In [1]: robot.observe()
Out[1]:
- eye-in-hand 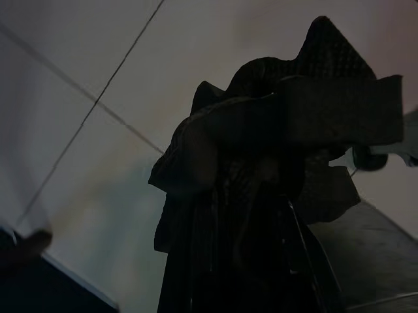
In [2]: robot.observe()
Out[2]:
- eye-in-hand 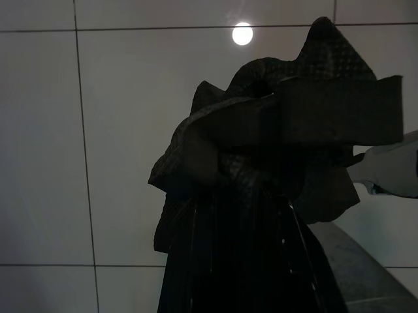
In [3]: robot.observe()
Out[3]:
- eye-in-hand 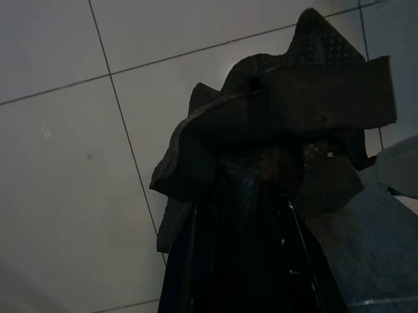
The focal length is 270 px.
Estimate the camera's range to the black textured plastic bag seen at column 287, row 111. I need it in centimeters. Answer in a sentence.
The distance between the camera and the black textured plastic bag seen at column 287, row 111 comes out to 8 centimeters.
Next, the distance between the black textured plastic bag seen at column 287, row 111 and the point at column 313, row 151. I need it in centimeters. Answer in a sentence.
The estimated distance from the point at column 313, row 151 to the black textured plastic bag seen at column 287, row 111 is 3 centimeters.
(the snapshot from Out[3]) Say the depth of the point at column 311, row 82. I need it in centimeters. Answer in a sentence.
The estimated depth of the point at column 311, row 82 from the camera is 8 centimeters.
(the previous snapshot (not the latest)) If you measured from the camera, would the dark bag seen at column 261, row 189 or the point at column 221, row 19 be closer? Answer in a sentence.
Of the dark bag seen at column 261, row 189 and the point at column 221, row 19, the camera is closer to the dark bag seen at column 261, row 189.
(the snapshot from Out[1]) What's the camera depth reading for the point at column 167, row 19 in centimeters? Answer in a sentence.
The range from the camera to the point at column 167, row 19 is 58 centimeters.
